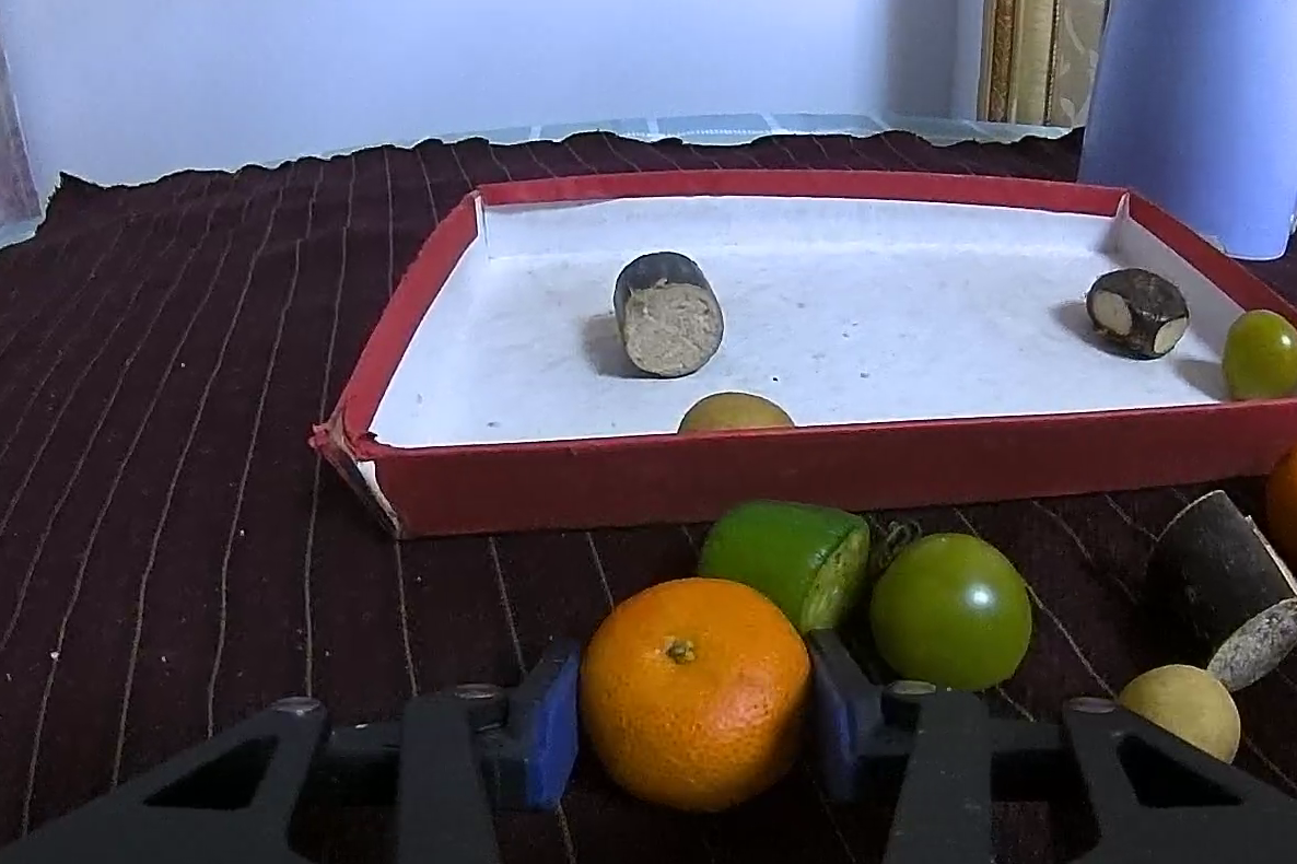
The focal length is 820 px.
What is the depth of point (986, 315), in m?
0.302
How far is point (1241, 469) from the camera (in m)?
0.215
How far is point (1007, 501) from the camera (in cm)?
21.2
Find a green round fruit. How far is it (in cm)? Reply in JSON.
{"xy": [951, 610], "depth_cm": 15.1}
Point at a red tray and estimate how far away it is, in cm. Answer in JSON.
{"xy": [877, 463], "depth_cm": 19.5}
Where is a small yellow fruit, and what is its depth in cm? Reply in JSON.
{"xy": [1181, 708], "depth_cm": 13.0}
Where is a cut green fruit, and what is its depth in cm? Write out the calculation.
Position in the image: (787, 564)
Opposite edges: (725, 515), (859, 592)
Size in pixels = sqrt((859 - 725)^2 + (592 - 515)^2) = 155 px
Real size ≈ 3.2 cm
Distance from the camera = focal length * real size / size in pixels = 820 * 3.2 / 155 = 16.9 cm
